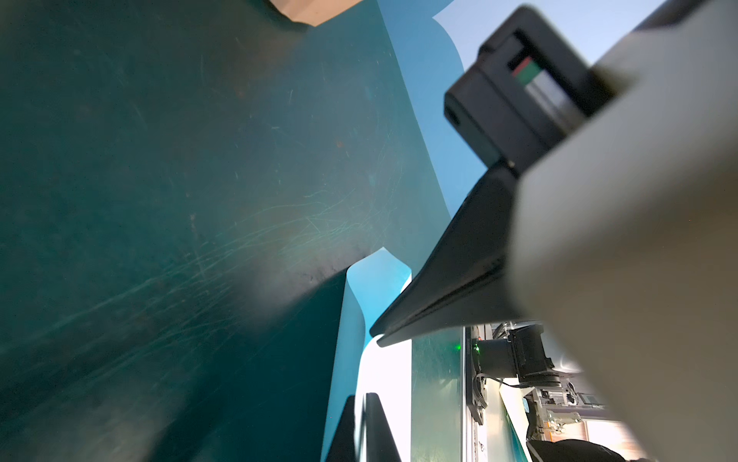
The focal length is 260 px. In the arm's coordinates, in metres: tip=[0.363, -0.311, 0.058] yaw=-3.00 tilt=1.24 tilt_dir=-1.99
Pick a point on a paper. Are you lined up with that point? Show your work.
Paper: at (346, 360)
Where the gripper would land if it went straight down: (276, 388)
Gap right in the image ≈ 0.037 m
Gap up in the image ≈ 0.013 m
Image right, in the arm's axes = (cos(yaw), sin(yaw)) = (cos(-3.00), sin(-3.00)) = (-0.990, -0.141)
Image up, in the arm's axes = (-sin(yaw), cos(yaw)) = (0.141, -0.990)
Move = gap right × image right + gap up × image up = 0.037 × (-0.990, -0.141) + 0.013 × (0.141, -0.990) = (-0.035, -0.018) m
Target = tip + move = (0.363, -0.311) + (-0.035, -0.018) = (0.328, -0.329) m
Distance to move = √((-0.035)² + (-0.018)²) = 0.039 m
Lined up (within 0.02 m)? 0.039 ≥ 0.02, so no
